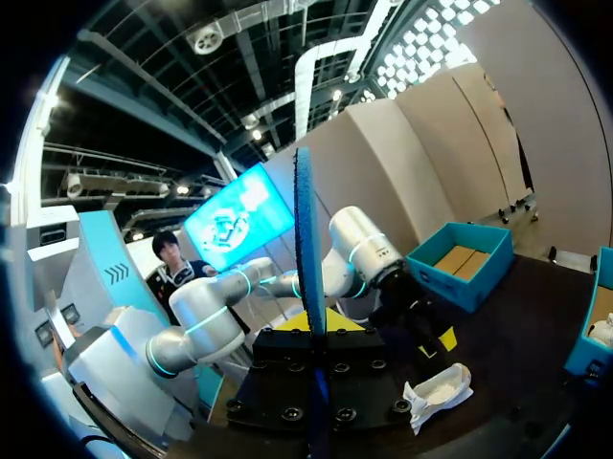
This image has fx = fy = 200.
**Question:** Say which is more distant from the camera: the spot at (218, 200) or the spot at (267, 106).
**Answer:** The spot at (267, 106)

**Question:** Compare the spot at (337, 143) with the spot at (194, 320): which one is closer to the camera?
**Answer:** The spot at (194, 320)

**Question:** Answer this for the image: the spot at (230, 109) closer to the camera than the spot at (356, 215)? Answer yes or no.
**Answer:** No

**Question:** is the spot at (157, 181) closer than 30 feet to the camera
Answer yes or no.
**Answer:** Yes

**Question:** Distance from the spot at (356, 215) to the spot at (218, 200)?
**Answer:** 5.3 feet

